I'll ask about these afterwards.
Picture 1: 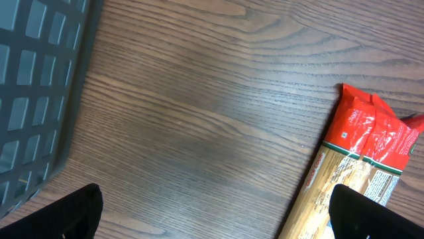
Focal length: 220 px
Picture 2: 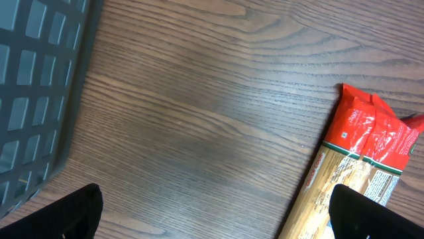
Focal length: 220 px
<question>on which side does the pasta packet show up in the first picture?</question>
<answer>Right</answer>
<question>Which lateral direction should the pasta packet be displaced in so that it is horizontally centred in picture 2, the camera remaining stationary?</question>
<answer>Left</answer>
